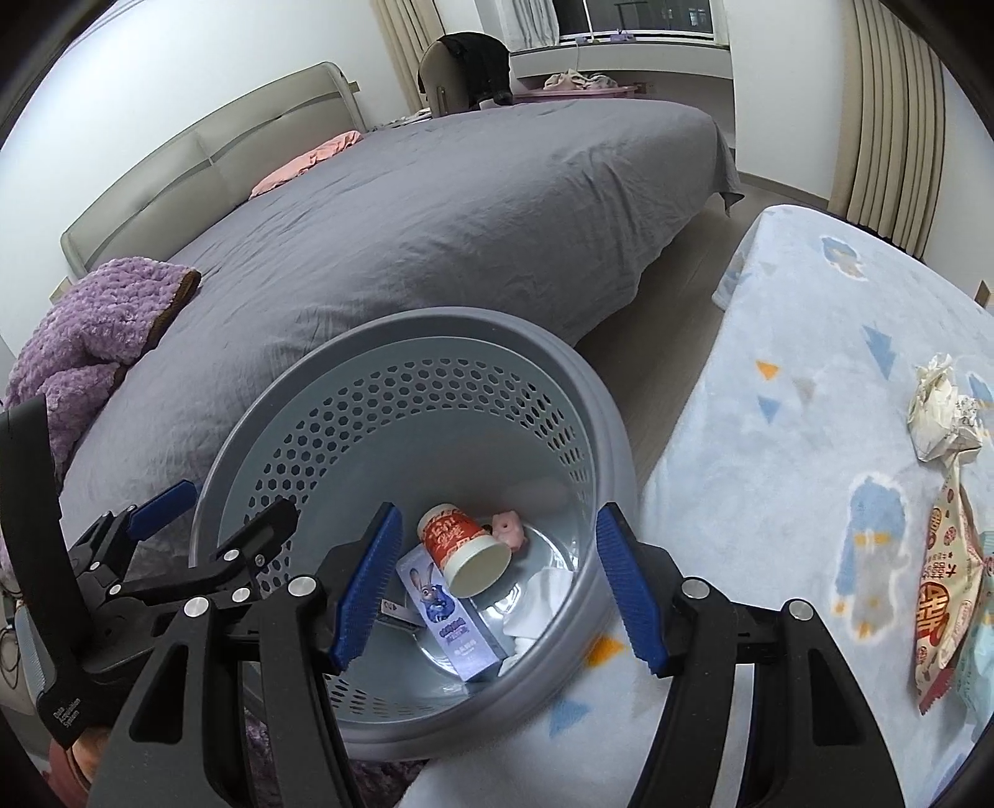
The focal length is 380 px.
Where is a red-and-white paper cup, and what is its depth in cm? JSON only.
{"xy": [471, 559], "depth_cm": 33.2}
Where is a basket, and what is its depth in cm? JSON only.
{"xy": [426, 408], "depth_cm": 31.1}
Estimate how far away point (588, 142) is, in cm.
48.0
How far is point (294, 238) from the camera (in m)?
0.450
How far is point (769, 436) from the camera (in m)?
0.159
